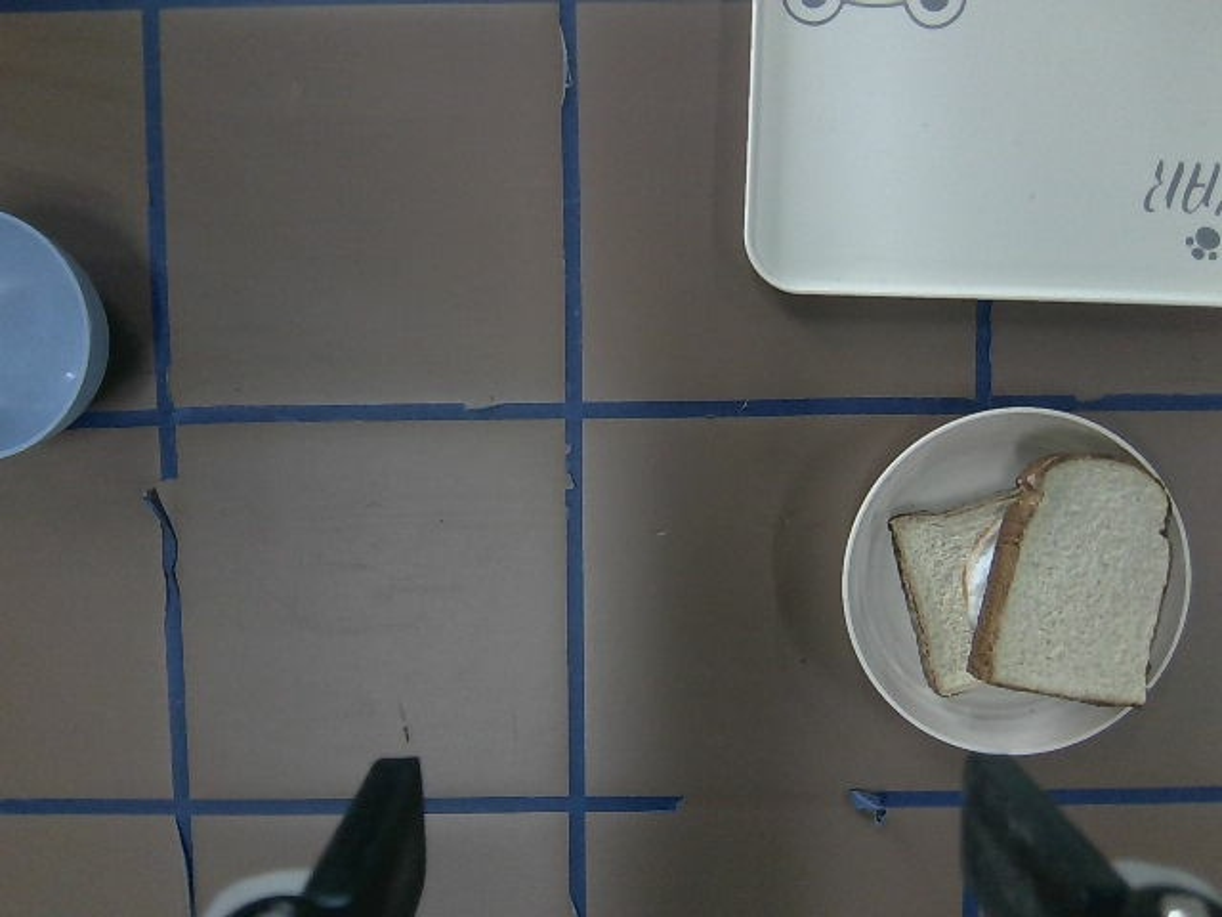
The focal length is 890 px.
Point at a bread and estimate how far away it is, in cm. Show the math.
Pixel: (1079, 572)
Endpoints: (1054, 694), (1099, 457)
Apparent size = √((1099 − 1054)² + (694 − 457)²) = 241 px
Physical size ≈ 13.0 cm
Distance = focal length × physical size / apparent size = 890 × 13.0 / 241 = 48.0 cm
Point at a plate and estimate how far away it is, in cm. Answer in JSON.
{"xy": [974, 457], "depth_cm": 51.4}
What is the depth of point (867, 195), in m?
0.508
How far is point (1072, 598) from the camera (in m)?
0.476
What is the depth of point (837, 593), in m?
0.525
